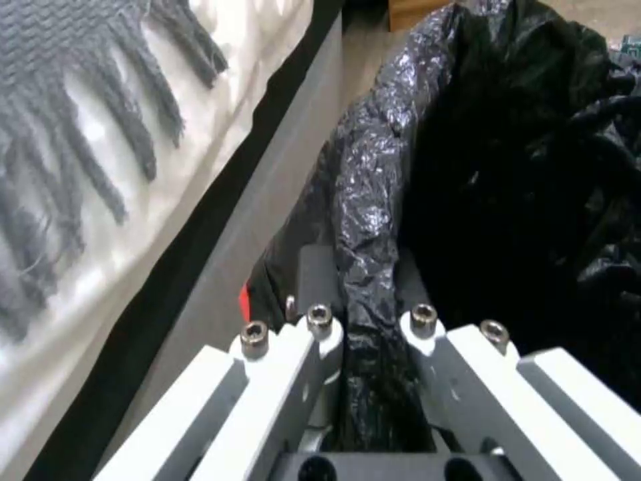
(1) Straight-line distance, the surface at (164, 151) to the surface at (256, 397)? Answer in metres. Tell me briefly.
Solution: roughly 0.29 metres
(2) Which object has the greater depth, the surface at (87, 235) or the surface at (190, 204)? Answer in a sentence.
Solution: The surface at (190, 204) is farther.
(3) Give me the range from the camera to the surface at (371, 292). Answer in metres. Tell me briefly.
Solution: 0.09 metres from the camera.
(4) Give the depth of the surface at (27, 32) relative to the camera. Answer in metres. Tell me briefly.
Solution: Close to 0.22 metres.
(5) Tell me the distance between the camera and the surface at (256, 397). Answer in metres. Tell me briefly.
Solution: Roughly 0.07 metres from the viewpoint.
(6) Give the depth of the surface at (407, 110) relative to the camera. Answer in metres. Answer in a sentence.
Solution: I'd say 0.11 metres.
